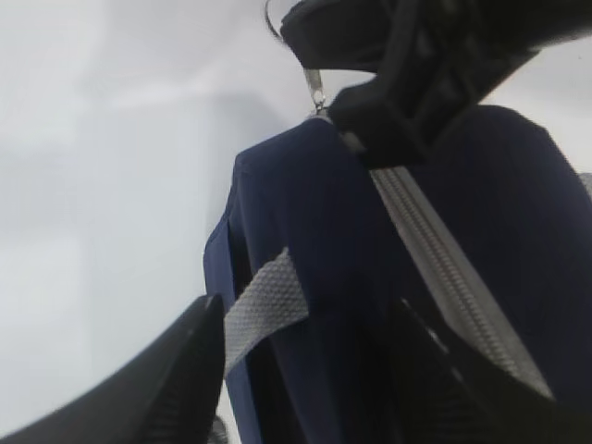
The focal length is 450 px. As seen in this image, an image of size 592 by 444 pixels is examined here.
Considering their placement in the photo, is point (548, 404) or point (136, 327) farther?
point (136, 327)

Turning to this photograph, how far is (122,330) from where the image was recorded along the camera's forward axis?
34.8cm

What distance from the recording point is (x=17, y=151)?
365 millimetres

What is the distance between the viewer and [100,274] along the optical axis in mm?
353

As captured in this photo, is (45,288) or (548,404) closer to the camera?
(548,404)

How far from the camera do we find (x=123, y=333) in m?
0.347

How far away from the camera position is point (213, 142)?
1.165ft

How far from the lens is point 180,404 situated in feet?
0.263

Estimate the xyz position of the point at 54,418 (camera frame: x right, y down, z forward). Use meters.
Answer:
(-0.035, 0.030, 0.066)

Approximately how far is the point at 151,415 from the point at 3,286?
358 millimetres

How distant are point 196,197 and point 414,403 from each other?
28.0 centimetres

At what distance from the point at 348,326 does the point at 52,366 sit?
12.61 inches

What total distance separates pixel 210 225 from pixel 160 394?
0.917 ft

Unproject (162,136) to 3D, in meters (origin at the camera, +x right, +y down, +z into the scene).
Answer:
(-0.105, -0.055, 0.357)

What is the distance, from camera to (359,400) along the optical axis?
0.108 m

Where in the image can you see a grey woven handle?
(263, 302)

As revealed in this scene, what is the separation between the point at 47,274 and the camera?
0.356 m
